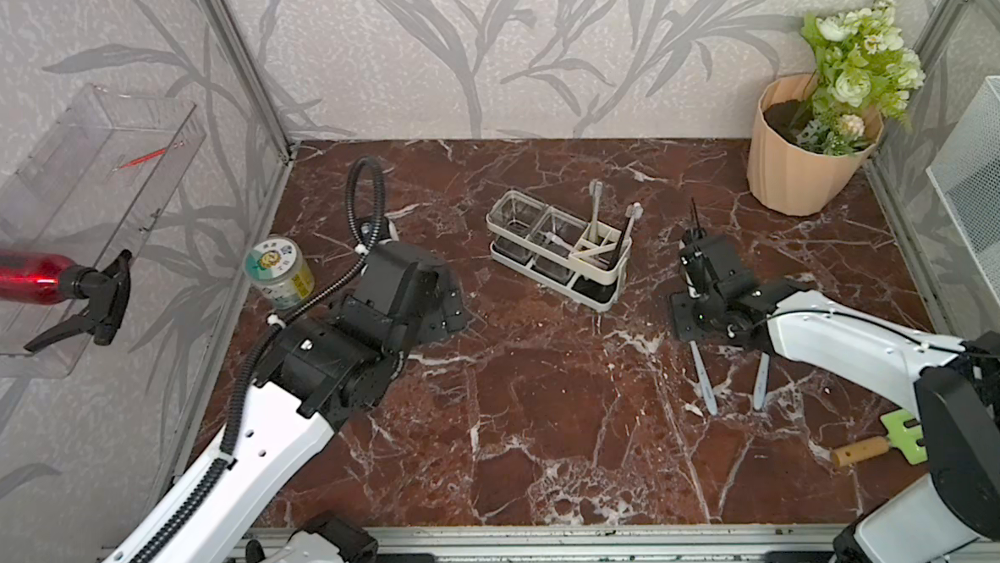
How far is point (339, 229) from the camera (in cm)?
111.4
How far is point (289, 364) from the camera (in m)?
0.49
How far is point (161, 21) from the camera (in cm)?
90.9
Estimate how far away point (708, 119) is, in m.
1.24
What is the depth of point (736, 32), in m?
1.09
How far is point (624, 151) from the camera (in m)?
1.22
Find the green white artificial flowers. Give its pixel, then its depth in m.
(867, 79), 0.934 m
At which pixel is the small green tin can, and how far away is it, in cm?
(277, 268), 95.1 cm
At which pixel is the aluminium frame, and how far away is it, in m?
(989, 3), 0.948 m
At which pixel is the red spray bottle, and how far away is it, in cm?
(10, 276), 55.4 cm
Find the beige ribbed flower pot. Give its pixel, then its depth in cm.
(787, 175), 102.5 cm
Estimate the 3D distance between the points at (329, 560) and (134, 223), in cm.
40.4
